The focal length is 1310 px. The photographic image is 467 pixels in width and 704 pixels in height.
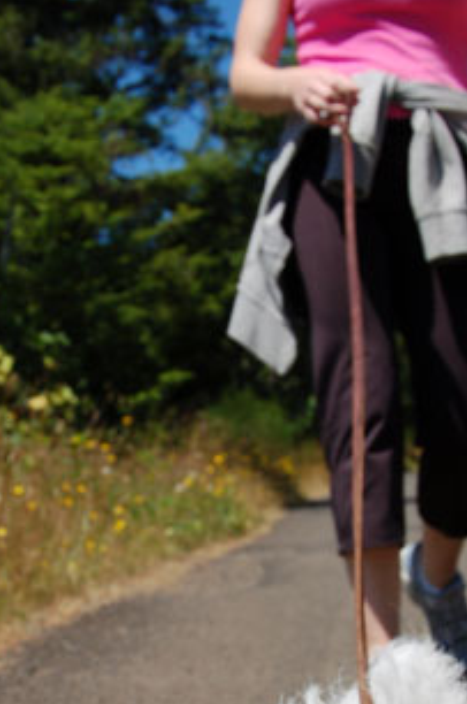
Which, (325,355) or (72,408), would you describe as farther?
(72,408)

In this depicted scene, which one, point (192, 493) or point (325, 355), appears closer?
point (325, 355)

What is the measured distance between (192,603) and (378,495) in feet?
11.7

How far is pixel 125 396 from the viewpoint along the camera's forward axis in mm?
14161

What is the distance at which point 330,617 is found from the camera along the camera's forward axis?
6451 millimetres

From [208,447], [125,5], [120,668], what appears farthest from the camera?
[125,5]

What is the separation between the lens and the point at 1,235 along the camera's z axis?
14246 millimetres

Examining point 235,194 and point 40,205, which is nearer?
point 40,205

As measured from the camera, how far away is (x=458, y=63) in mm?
3855

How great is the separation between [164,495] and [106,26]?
12846mm

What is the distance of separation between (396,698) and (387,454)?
1458mm

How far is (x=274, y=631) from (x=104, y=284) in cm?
854

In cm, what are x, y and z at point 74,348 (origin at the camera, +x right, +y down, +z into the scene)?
(-166, -3, 1371)

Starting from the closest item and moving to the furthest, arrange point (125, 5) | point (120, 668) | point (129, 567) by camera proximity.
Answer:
point (120, 668) < point (129, 567) < point (125, 5)

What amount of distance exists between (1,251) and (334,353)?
10856 mm

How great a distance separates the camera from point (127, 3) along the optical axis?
21.4m

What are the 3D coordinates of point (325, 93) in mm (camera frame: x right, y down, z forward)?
(226, -634, 3371)

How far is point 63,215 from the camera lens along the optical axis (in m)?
13.6

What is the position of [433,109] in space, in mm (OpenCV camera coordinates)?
(540, -648, 3681)

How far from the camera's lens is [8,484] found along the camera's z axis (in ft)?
26.3

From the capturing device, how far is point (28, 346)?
13222mm

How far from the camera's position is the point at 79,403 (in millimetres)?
12283

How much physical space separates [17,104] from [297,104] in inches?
514
